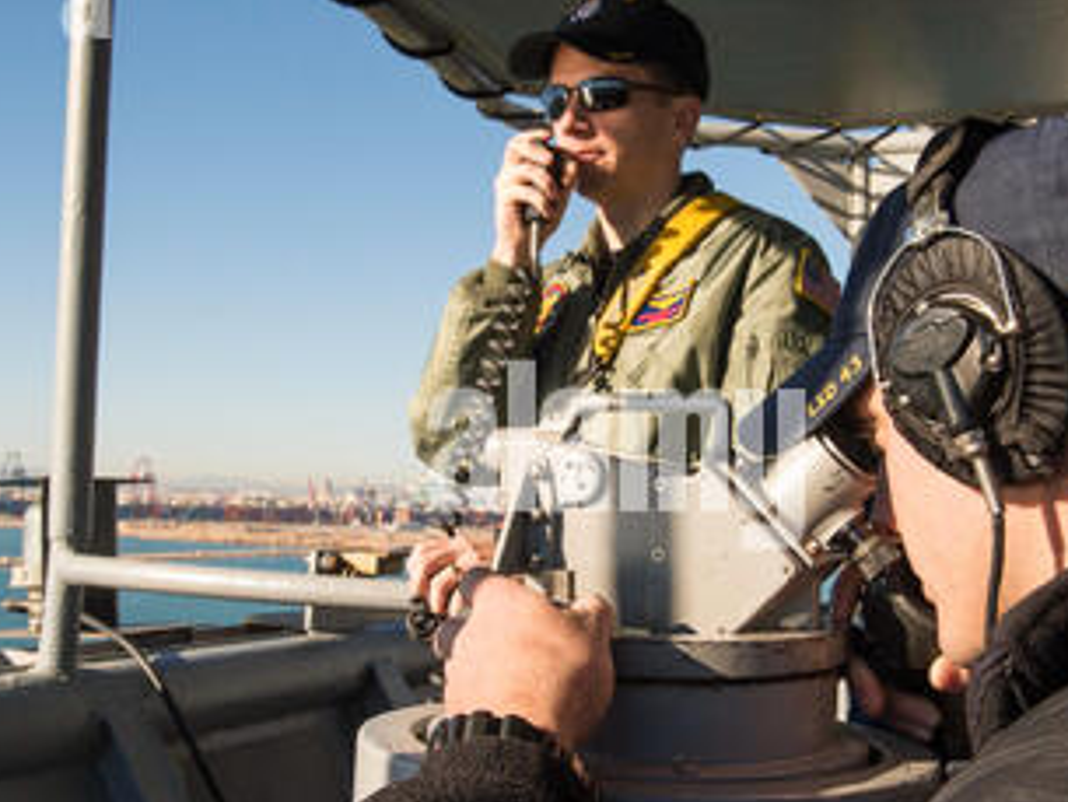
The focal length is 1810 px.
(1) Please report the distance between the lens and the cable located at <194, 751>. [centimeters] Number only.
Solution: 180.7
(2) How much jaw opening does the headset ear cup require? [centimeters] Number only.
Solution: 8.7
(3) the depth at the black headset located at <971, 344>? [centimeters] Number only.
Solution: 80.4
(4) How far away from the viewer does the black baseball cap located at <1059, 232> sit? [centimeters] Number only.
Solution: 78.9
